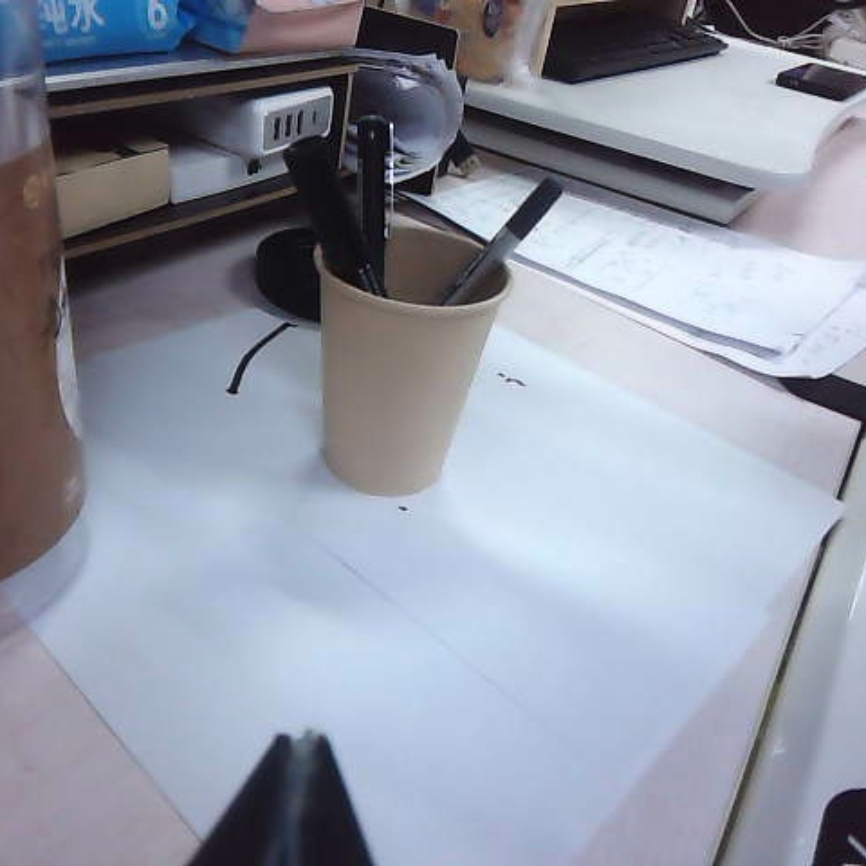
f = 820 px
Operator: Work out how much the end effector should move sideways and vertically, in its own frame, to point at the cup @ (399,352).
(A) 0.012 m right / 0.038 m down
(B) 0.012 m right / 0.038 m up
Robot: (A) 0.012 m right / 0.038 m down
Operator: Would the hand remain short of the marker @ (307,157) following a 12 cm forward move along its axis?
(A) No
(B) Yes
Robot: (B) Yes
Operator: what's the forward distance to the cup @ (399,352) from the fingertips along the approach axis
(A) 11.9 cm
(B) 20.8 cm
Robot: (B) 20.8 cm
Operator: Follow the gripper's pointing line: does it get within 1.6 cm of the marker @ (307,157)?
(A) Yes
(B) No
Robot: (B) No
